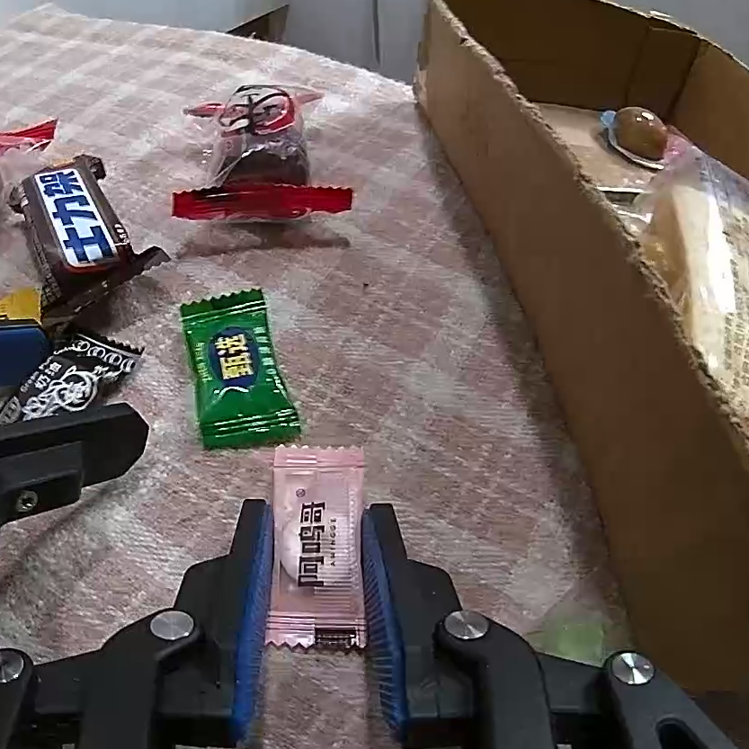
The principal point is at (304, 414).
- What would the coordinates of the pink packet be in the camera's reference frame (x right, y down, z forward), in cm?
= (0.2, 4.9, 11.3)
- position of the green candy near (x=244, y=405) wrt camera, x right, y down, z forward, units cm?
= (-1.6, 0.6, 13.6)
